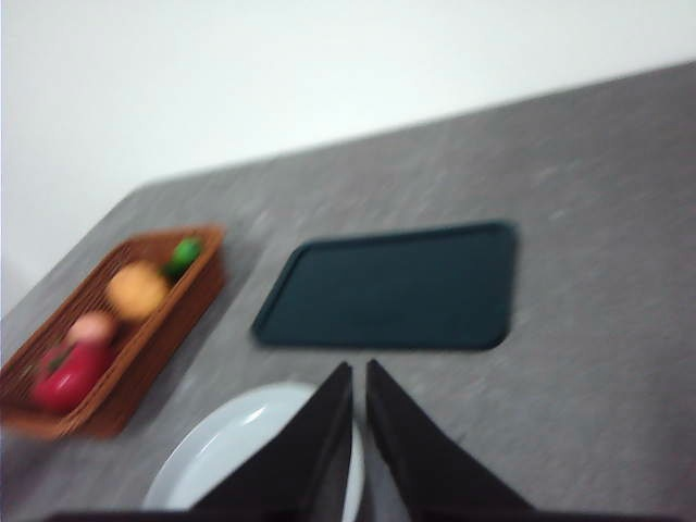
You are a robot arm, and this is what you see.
1. Which one is more in the foreground, the shallow round white plate located at 219,458 or the spot at 268,269?
shallow round white plate located at 219,458
2. Which is nearer to us in this shot, the spot at 170,81 or the spot at 225,327?
spot at 225,327
3. How far apart are the spot at 570,390 and the shallow round white plate located at 219,458 in real space, point to point (inches)? Number only.
11.2
4. What's the range from the camera to the spot at 360,233 (inches)? Number only.
23.2
5. How much distance separates the camera from the spot at 570,390 (inches)? Number only.
13.6
6. please estimate depth for the spot at 610,56
In inches, please. Number only.
24.5
7. How far back from the lens is the spot at 604,253 (inches)? Number only.
16.7
